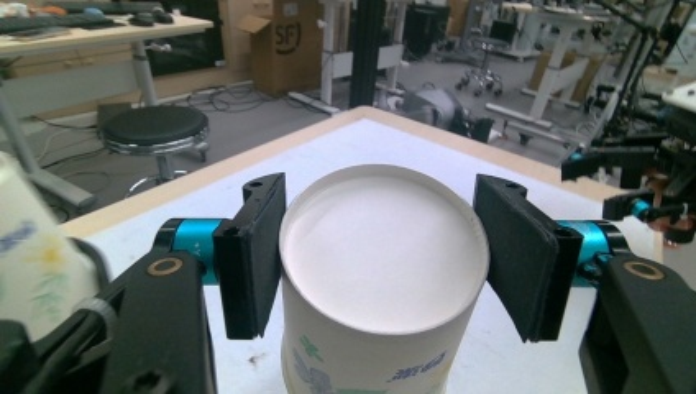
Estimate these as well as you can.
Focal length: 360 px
For my depth test, please say which of pixel 452,33 and pixel 334,33 is the farther object.
That's pixel 452,33.

depth from camera for pixel 450,120
Estimated at 6.4 feet.

How far away from the viewer does pixel 608,150 sit?
About 1.2 feet.

How far from the camera would you say pixel 186,87 is?
Depth: 8.4 feet.

Find the depth of pixel 279,337.
Depth: 1.0 feet.

Please compute the straight-line distance between pixel 186,87 and pixel 334,33.
Close to 3.8 feet.

How far off is pixel 603,94 from whoever took this picture?
Its depth is about 8.8 feet.

